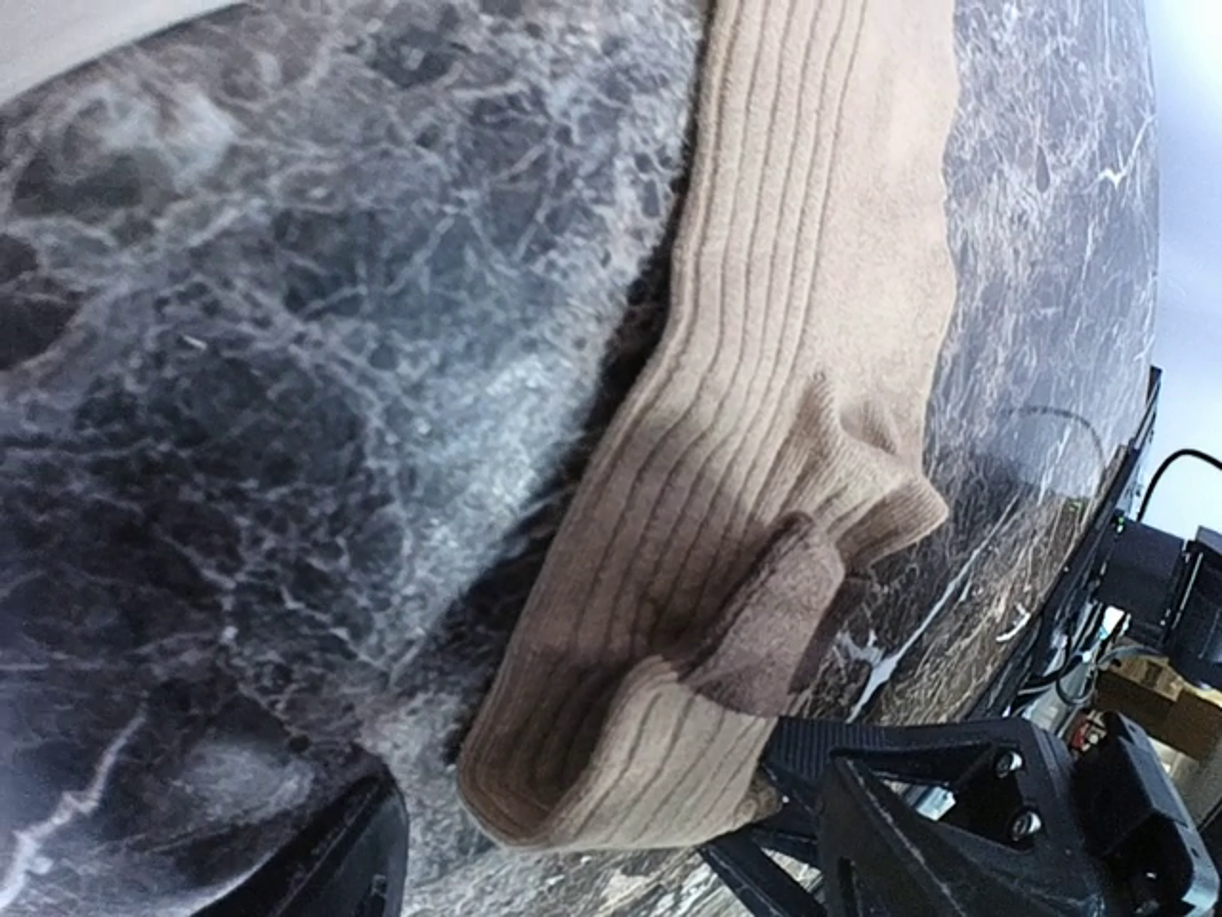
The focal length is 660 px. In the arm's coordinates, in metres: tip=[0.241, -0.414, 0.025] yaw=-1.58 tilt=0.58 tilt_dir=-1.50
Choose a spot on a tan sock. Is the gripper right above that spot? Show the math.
Tan sock: at (766, 438)
Spot straight below the gripper: (599, 796)
Gap right in the picture ~ 0.045 m
Gap up in the picture ~ 0.046 m
Picture right, in the arm's axes = (cos(yaw), sin(yaw)) = (cos(-1.58), sin(-1.58)) = (-0.009, -1.000)
Picture up, in the arm's axes = (-sin(yaw), cos(yaw)) = (1.000, -0.009)
Move = gap right * picture right + gap up * picture up = 0.045 * (-0.009, -1.000) + 0.046 * (1.000, -0.009) = (0.046, -0.045) m
New position = tip + move = (0.241, -0.414) + (0.046, -0.045) = (0.287, -0.459) m
Distance to move = sqrt(0.046**2 + (-0.045)**2) = 0.064 m
Lined up (within 0.02 m)? 0.064 >= 0.02, so no
